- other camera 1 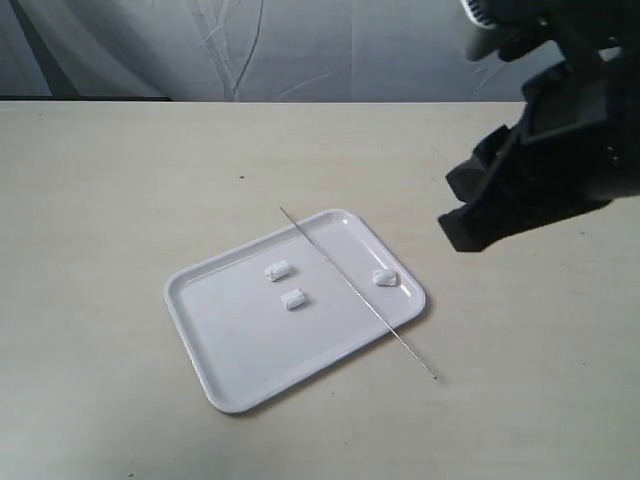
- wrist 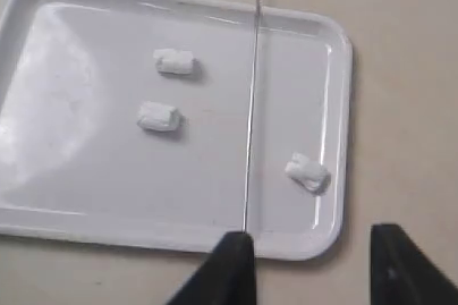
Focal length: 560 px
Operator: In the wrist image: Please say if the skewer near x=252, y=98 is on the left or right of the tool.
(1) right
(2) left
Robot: 2
